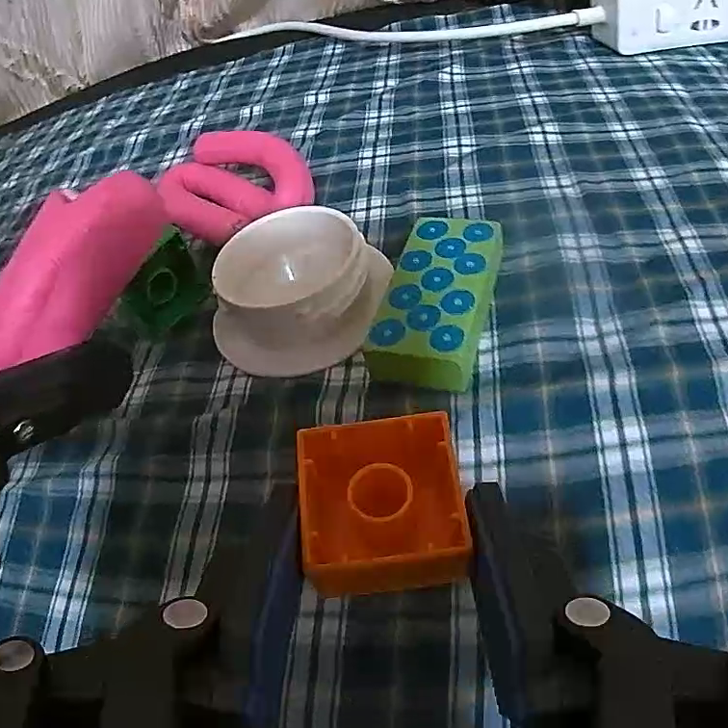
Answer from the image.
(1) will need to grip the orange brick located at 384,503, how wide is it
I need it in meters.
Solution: It measures about 0.031 meters.
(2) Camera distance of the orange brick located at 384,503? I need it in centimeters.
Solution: Estimated at 11.4 centimeters.
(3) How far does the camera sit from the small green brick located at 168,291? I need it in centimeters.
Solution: About 20.3 centimeters.
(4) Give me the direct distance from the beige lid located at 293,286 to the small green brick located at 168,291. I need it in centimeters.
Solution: My estimate is 5.6 centimeters.
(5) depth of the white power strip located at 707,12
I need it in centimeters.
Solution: It's 27.8 centimeters away.
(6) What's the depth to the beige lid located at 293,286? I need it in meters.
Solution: About 0.178 meters.
